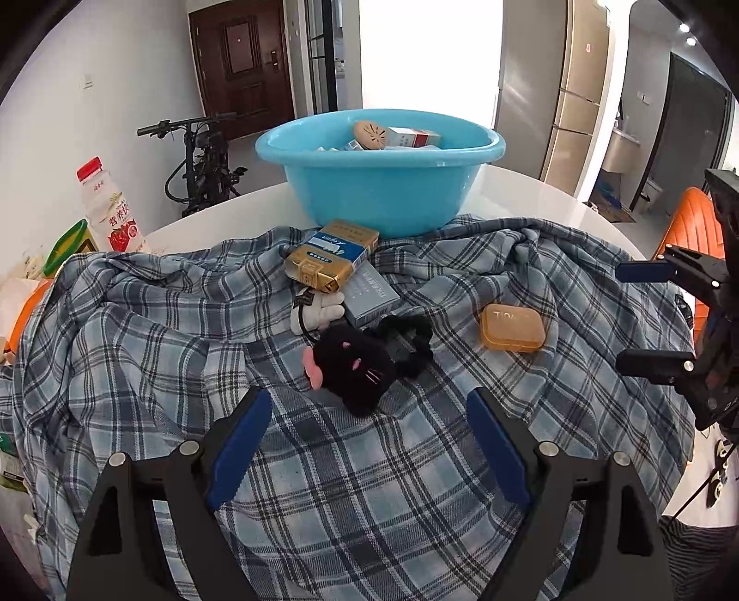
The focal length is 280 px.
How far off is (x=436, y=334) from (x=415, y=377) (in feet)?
0.16

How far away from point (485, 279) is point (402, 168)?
123 mm

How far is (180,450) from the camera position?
0.06 metres

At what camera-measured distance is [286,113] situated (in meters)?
3.13

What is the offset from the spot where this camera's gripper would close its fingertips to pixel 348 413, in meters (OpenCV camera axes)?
(-0.014, 0.036, 0.060)

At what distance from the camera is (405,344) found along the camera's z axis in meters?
0.23

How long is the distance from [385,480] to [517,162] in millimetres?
1978

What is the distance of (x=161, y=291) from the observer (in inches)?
9.21

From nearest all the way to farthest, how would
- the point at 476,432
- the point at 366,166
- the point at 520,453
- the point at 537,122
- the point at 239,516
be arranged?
1. the point at 520,453
2. the point at 476,432
3. the point at 239,516
4. the point at 366,166
5. the point at 537,122

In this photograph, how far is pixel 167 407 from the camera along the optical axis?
17.9cm

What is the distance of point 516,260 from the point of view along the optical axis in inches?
11.11

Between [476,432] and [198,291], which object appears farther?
[198,291]

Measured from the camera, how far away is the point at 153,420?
0.493ft

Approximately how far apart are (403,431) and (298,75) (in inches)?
148.20

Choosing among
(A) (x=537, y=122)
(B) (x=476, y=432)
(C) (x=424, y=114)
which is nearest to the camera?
(B) (x=476, y=432)

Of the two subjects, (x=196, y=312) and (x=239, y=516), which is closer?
(x=239, y=516)

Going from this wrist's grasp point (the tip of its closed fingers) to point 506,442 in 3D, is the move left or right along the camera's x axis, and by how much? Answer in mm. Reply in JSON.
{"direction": "right", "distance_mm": 44}

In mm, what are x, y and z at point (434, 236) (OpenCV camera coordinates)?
(72, -84, 301)

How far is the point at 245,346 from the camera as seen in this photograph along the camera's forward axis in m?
0.24

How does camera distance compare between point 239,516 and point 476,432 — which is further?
point 239,516

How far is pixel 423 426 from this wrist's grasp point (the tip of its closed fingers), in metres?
0.09

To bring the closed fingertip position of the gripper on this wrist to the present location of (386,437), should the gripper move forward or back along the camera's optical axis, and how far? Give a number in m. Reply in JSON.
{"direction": "forward", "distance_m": 0.058}

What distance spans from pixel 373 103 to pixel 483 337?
5.024ft

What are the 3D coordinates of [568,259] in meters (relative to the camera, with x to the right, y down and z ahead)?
(0.245, -0.065, 0.282)

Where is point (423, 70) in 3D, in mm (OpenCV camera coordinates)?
(302, -1345, 1134)

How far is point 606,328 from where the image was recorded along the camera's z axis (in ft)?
0.77

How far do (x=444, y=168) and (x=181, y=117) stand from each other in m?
2.83
